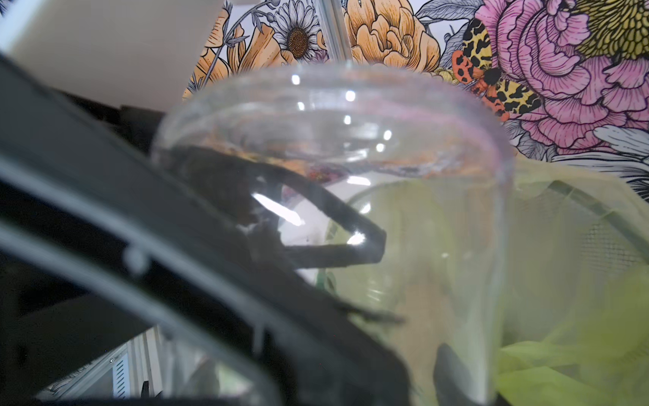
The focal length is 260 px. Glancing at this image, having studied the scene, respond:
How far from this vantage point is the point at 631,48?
281mm

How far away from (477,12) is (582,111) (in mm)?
191

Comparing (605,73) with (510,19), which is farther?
(510,19)

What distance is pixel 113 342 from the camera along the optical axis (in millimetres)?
75

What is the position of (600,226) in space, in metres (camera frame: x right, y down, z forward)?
(0.196, 0.016, 0.177)

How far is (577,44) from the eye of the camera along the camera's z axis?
0.313 metres

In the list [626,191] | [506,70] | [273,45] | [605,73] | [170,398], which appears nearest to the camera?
[170,398]

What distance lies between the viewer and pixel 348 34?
0.603 meters

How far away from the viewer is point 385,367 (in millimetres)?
45

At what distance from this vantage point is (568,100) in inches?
13.66

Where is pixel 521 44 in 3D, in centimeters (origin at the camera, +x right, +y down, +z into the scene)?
(26.9, -20.0, 35.7)

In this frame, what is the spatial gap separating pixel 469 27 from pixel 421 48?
92 millimetres

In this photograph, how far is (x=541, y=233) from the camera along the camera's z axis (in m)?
0.214

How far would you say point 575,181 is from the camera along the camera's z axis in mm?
195

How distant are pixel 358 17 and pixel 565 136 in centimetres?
42.8

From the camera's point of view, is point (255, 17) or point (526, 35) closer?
point (526, 35)

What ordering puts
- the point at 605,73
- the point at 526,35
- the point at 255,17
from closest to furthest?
1. the point at 605,73
2. the point at 526,35
3. the point at 255,17

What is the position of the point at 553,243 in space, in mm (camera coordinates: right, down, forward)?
(189, 31, 206)

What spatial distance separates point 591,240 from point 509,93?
0.303 meters

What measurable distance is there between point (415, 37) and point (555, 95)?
0.241 meters

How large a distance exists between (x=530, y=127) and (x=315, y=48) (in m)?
0.452

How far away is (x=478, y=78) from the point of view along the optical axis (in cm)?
42.6
